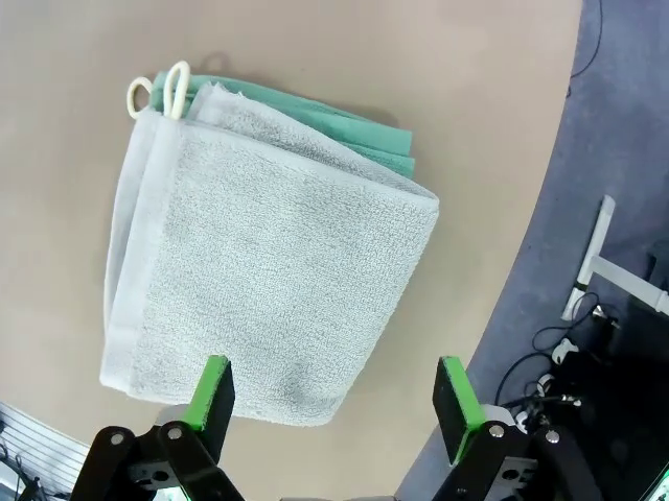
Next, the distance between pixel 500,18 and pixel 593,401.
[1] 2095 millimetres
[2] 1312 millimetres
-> [2]
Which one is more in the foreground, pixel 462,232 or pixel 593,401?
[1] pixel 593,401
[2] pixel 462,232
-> [2]
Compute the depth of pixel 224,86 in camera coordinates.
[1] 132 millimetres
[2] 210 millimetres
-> [2]
